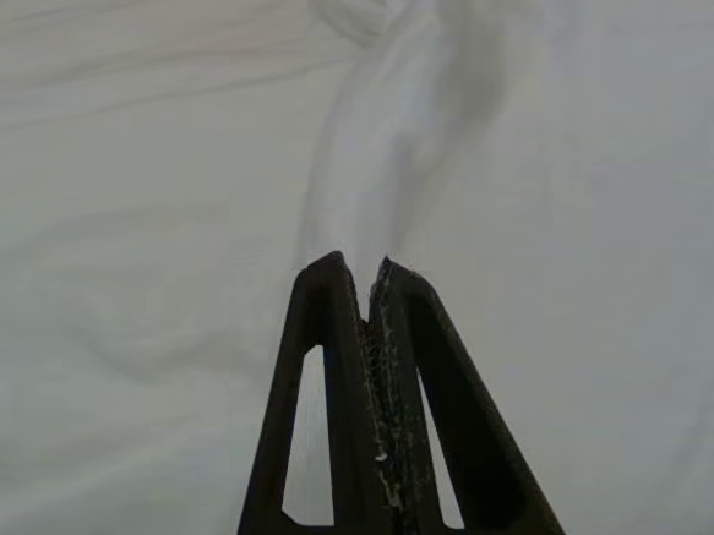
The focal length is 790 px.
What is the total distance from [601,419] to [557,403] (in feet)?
0.054

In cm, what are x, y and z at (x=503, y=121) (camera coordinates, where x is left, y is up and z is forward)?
(-6.0, 6.0, 33.6)

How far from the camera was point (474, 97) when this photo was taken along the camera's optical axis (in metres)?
0.363

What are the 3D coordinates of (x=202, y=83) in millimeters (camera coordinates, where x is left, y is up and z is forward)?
(90, 106, 460)

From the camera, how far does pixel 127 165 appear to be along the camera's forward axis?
0.411m

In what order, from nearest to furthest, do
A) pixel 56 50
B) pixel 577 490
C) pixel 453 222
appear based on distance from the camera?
pixel 577 490 < pixel 453 222 < pixel 56 50

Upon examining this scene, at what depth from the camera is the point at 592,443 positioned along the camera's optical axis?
28.4 cm

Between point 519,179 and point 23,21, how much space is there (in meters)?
0.450

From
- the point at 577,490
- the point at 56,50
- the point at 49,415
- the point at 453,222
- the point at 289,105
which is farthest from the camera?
the point at 56,50

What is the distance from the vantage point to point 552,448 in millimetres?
284

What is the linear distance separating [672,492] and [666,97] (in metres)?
0.160

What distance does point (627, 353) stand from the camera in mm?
294

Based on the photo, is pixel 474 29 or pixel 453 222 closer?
pixel 453 222

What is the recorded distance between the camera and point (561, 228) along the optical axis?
0.314 m

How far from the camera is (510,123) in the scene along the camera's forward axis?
0.336m

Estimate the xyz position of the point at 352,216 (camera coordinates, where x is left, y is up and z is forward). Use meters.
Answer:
(0.003, 0.024, 0.379)

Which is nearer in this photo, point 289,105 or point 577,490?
point 577,490

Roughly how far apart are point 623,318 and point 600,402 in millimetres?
33

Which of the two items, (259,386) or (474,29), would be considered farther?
(474,29)

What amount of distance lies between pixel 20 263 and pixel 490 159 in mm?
229

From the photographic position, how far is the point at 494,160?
33.0 cm

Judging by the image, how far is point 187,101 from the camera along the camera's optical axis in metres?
0.446

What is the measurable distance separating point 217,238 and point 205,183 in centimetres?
3.5
